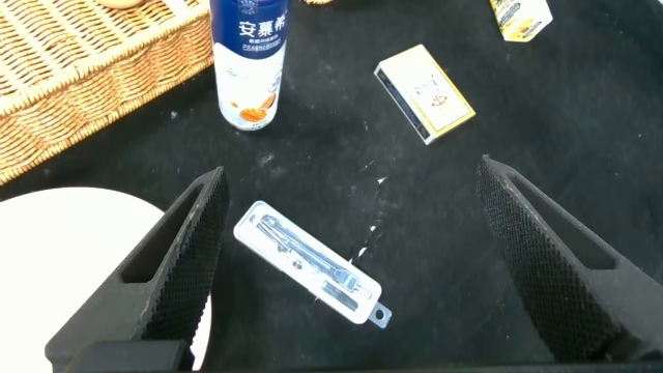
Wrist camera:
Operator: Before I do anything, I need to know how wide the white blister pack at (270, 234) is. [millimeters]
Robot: 36 millimeters
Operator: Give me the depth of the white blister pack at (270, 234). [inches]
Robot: 10.4 inches
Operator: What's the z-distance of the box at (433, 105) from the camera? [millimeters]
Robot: 338 millimeters
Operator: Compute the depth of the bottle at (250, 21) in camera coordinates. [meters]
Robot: 0.184 meters
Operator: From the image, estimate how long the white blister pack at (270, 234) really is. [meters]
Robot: 0.144 meters
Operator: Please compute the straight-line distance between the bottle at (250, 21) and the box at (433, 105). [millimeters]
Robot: 216 millimeters
